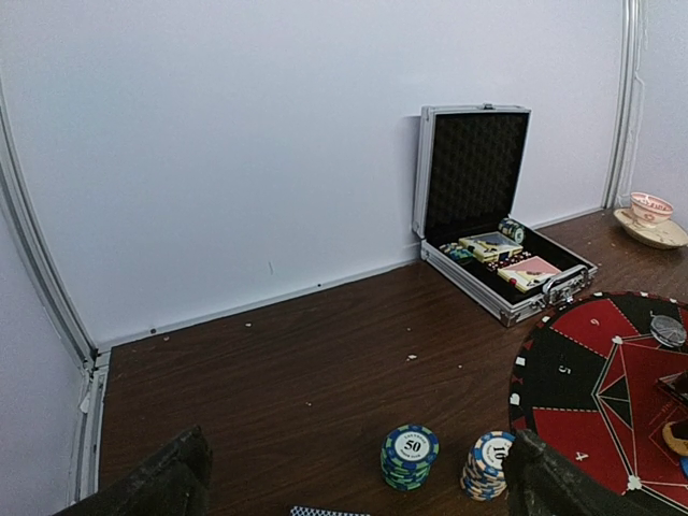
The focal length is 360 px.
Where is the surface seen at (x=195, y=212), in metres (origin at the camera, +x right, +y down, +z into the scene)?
(-0.204, -0.072, 0.431)

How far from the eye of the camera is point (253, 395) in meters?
0.356

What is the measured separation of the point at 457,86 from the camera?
50.0 centimetres

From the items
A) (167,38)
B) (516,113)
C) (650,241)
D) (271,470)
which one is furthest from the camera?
(650,241)

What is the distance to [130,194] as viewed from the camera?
0.384 m

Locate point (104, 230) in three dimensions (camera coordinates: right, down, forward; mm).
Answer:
(-319, -49, 387)

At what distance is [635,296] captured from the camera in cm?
45.1

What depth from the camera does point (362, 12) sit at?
395mm

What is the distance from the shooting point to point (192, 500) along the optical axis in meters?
0.081

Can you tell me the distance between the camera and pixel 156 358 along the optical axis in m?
0.402

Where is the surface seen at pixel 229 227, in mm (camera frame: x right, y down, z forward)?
(-166, -55, 460)

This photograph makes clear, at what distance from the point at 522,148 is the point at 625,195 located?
0.489 metres

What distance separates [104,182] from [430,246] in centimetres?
46.9

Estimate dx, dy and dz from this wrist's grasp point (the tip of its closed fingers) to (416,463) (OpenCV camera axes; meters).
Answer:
(0.044, 0.089, 0.143)

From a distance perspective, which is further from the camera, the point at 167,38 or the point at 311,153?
the point at 311,153

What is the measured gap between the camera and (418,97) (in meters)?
0.484

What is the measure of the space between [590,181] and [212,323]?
876mm

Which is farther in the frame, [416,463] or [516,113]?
[516,113]

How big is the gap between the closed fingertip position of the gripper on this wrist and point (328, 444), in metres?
0.237

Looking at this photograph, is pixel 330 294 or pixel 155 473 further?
pixel 330 294

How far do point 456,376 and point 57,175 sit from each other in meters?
0.526

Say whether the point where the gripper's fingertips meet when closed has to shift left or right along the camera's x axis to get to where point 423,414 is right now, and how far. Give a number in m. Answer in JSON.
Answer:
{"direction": "right", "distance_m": 0.066}

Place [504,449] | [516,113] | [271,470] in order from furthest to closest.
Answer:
[516,113]
[271,470]
[504,449]

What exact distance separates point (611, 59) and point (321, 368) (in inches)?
36.02

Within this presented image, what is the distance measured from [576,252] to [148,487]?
69.9 cm

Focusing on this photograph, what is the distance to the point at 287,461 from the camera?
287mm

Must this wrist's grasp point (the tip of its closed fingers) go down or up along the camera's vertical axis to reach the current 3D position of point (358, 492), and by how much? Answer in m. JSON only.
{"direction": "down", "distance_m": 0.131}
